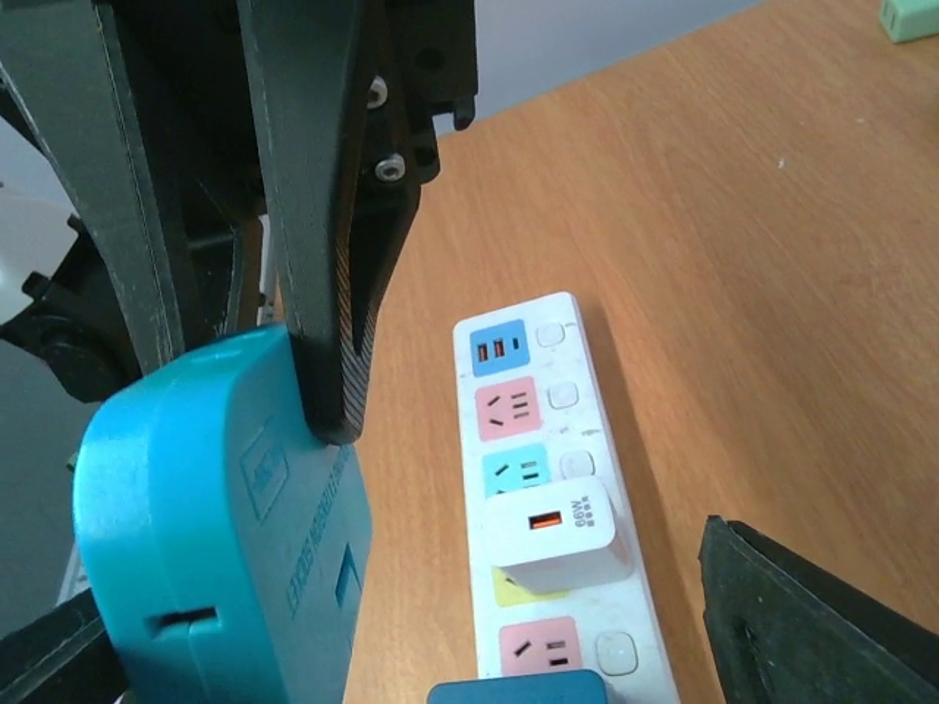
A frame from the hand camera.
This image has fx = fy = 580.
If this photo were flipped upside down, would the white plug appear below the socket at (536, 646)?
yes

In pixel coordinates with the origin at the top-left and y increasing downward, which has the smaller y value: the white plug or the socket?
the white plug

